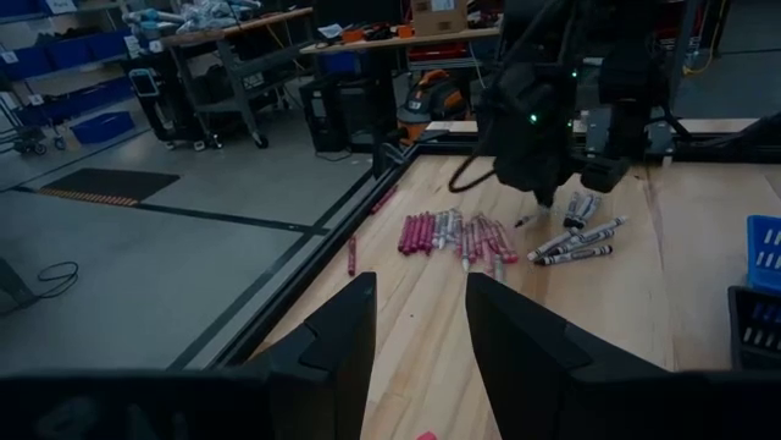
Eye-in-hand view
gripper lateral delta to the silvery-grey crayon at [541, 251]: 16.6 cm right
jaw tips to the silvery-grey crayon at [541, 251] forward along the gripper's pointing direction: 33.7 cm
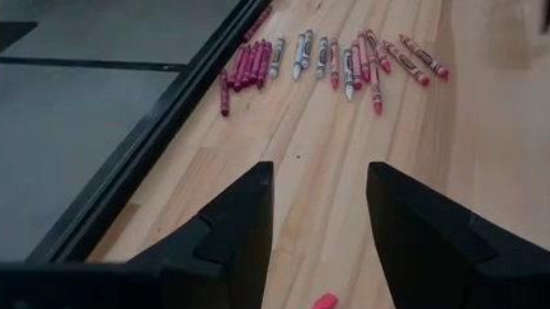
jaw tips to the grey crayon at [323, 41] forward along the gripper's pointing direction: 40.9 cm
